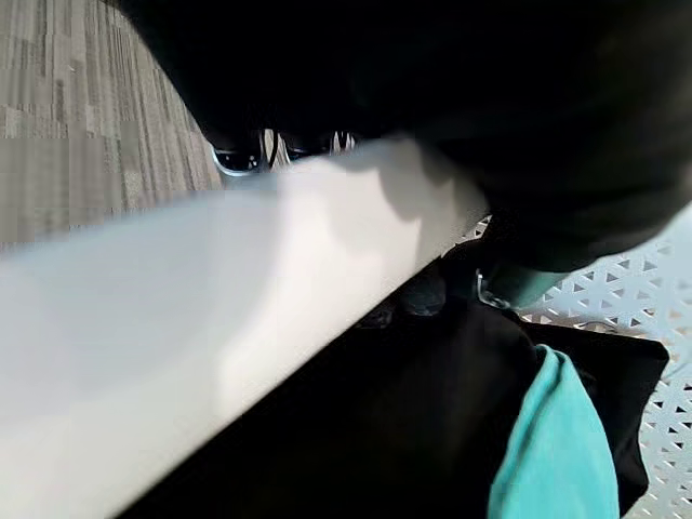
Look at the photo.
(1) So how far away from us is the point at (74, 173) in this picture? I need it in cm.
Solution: 72.1 centimetres
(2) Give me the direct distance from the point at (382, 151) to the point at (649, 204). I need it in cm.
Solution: 4.9 centimetres
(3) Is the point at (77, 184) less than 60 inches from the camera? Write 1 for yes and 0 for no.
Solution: 1
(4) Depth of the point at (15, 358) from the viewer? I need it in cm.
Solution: 4.5 centimetres
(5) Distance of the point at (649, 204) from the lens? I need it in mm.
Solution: 60 millimetres
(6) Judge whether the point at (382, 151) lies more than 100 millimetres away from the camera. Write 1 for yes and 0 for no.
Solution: 0
